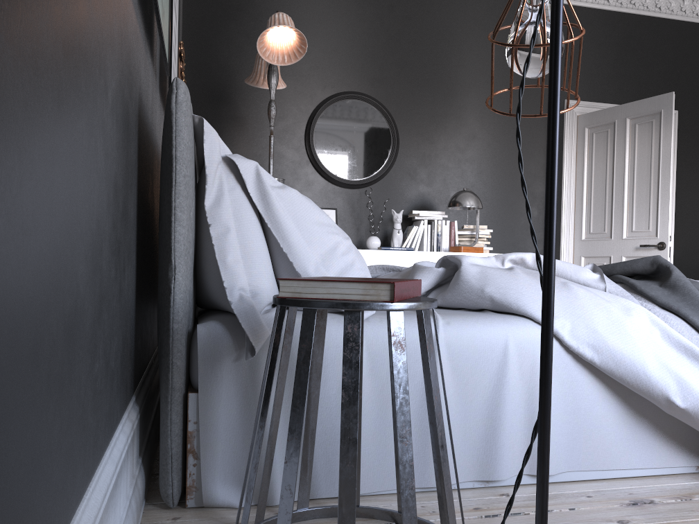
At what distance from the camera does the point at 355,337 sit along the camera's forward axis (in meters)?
1.31

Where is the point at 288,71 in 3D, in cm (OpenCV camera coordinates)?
(-57, -178, 578)

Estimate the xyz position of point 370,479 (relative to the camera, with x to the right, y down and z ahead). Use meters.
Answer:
(0.07, 0.70, 1.97)

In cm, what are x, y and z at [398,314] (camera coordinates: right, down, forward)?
(11, 12, 135)

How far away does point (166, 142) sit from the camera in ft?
6.06

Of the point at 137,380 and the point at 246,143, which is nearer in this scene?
the point at 137,380

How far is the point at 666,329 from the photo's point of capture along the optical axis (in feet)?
7.02

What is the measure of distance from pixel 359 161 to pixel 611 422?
4119mm

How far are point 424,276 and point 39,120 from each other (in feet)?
6.12

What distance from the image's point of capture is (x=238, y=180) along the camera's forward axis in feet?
6.69

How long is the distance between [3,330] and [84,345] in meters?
0.47

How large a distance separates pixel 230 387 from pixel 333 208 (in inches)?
161

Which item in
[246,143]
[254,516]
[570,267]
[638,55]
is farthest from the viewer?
[638,55]

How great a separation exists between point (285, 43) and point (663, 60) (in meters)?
4.78

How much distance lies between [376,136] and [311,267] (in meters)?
4.08

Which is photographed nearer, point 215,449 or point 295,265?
point 215,449

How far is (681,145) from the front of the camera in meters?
6.81

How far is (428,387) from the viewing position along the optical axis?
5.31 ft

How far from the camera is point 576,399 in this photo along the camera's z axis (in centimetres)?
215

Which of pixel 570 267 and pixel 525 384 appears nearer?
pixel 525 384

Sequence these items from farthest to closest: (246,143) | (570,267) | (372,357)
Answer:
(246,143) → (570,267) → (372,357)

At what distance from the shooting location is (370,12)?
5.97m

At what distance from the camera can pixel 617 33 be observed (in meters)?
6.61
